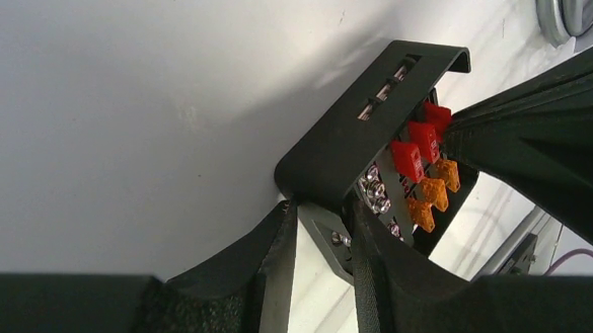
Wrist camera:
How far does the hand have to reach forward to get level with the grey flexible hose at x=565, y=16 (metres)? 0.189 m.
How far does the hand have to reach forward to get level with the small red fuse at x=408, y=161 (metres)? 0.012 m.
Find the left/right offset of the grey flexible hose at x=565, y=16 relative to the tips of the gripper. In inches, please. Right by 7.4 in.
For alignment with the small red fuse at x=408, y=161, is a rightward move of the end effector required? Yes.
